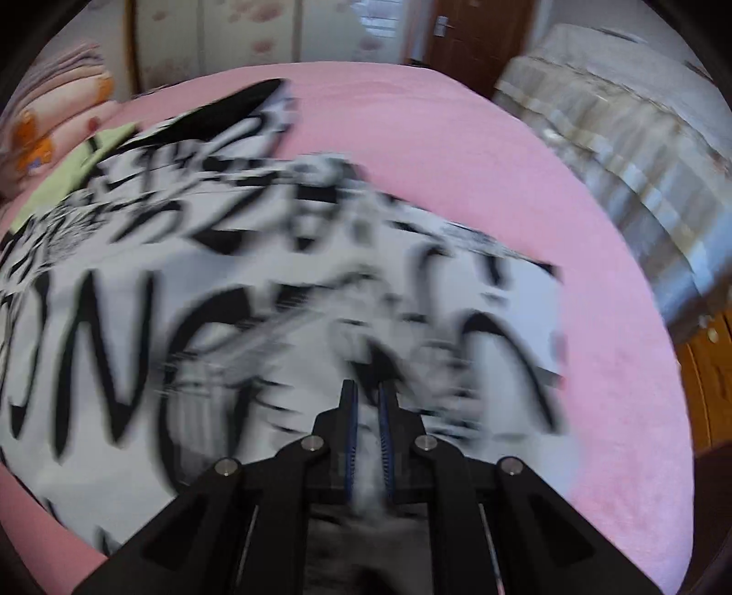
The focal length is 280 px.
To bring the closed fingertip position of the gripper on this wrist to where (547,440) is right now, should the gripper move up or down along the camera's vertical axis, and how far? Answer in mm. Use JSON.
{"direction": "down", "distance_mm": 22}

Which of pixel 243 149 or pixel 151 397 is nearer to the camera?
pixel 151 397

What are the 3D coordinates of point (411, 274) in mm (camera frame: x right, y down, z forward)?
(24, -22, 148)

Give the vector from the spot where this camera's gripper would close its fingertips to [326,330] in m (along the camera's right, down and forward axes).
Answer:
(-0.020, -0.029, 0.000)

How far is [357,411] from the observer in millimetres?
93

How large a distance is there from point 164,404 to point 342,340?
0.296 ft

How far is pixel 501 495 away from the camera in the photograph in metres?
0.052

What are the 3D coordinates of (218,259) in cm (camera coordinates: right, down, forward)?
(-7.9, -2.9, 13.1)

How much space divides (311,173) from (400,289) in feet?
0.373

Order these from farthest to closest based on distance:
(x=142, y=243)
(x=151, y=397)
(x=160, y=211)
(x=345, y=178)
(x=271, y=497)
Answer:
(x=345, y=178) > (x=160, y=211) > (x=142, y=243) > (x=151, y=397) > (x=271, y=497)

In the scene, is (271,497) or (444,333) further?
(444,333)

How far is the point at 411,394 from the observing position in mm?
114

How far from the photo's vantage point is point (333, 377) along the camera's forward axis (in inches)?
4.62

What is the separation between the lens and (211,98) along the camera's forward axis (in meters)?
0.446

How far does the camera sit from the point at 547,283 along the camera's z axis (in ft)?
0.520

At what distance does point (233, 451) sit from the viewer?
9.5 centimetres

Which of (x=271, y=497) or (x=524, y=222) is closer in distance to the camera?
(x=271, y=497)

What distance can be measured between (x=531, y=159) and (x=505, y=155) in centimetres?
5.3

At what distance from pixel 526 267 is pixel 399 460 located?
0.500ft

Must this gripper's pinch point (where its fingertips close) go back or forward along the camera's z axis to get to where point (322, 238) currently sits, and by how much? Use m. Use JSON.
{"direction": "forward", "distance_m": 0.031}

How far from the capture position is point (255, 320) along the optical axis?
0.419 ft

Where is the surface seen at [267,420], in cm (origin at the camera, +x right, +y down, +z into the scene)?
(-4.2, 4.4, 10.6)

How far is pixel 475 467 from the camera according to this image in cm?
6.3

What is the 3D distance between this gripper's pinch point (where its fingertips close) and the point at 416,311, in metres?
0.045

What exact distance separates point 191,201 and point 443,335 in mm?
185

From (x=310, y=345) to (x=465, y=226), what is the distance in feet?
0.434

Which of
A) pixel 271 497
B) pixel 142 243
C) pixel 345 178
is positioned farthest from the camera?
pixel 345 178
